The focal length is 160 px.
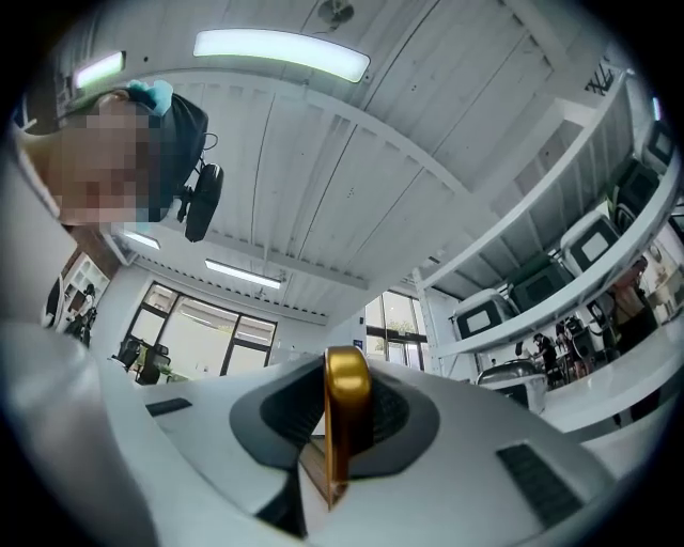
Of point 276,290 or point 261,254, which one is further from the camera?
point 276,290

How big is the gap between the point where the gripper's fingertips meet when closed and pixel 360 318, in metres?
4.042

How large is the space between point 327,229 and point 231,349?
3.075 meters

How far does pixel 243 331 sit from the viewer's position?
3025 millimetres

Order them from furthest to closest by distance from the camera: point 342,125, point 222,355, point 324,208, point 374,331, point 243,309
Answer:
point 374,331, point 243,309, point 222,355, point 324,208, point 342,125

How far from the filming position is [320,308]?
337.7 cm

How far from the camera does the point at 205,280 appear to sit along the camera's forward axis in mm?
2827

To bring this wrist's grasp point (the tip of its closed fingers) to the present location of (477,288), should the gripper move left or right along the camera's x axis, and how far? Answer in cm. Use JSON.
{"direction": "right", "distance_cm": 97.2}

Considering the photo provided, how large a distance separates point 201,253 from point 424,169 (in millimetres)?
3352

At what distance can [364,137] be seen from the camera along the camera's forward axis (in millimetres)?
1072

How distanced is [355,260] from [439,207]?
1222 mm

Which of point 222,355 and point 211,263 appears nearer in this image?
point 211,263

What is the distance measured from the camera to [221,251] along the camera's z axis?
2169 mm

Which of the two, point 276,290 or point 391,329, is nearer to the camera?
point 276,290

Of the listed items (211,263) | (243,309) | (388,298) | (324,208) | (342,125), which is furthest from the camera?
(388,298)

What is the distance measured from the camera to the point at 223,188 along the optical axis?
140.0 cm

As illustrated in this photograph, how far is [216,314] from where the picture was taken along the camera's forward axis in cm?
295.1

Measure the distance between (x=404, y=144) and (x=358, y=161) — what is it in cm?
41.5

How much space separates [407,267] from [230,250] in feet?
7.595

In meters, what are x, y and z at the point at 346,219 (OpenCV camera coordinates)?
(0.060, -0.588, 1.713)

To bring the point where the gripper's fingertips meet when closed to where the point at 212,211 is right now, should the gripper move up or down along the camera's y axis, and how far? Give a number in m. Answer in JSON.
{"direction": "up", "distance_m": 0.131}

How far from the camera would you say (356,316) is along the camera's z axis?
12.990 ft

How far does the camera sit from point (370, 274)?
7.894 feet

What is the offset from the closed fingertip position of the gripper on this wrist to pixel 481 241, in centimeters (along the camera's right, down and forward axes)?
(70.1, -20.8, 53.8)

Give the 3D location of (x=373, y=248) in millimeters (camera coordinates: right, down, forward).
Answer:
(412, -317, 2021)

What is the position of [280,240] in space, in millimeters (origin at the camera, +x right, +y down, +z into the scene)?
(-779, -414, 1974)

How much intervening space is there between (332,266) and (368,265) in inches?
19.90
